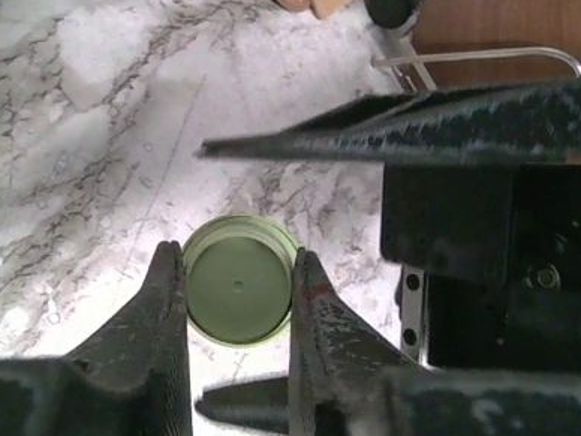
Between point (295, 105) and point (134, 376), the object deeper in the scene is point (295, 105).
Between point (72, 143) and point (521, 292), the object deeper in the scene is point (72, 143).
Between point (141, 225) and point (309, 12), the object deeper in the scene is point (309, 12).
The depth of point (98, 286) is 298 mm.
